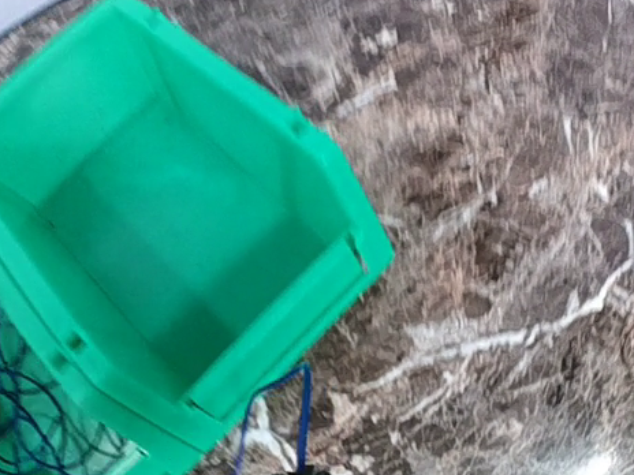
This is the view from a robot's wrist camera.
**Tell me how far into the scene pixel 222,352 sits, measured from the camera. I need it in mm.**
219 mm.

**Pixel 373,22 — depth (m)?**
0.282 m.

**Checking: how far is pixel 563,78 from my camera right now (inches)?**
10.8 in.

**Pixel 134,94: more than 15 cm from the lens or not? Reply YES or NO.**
YES.

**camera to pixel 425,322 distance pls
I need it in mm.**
228 mm.

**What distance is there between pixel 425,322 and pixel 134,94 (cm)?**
20.2 cm.

